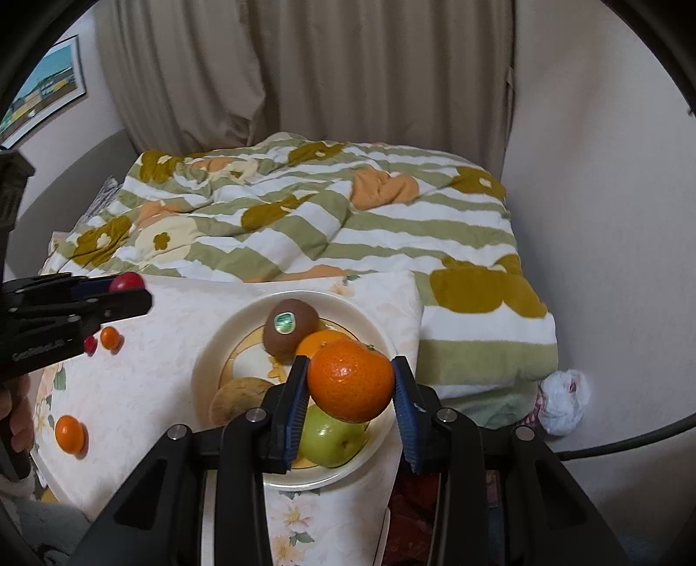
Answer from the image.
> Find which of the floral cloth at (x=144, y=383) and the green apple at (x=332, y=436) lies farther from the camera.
the floral cloth
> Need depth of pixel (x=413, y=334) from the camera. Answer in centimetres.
26.9 cm
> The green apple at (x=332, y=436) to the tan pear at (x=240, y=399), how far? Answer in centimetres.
7.3 cm
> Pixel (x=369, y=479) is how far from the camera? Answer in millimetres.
186 mm
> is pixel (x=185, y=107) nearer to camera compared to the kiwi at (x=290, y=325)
no
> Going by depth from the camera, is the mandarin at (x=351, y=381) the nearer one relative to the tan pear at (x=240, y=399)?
yes
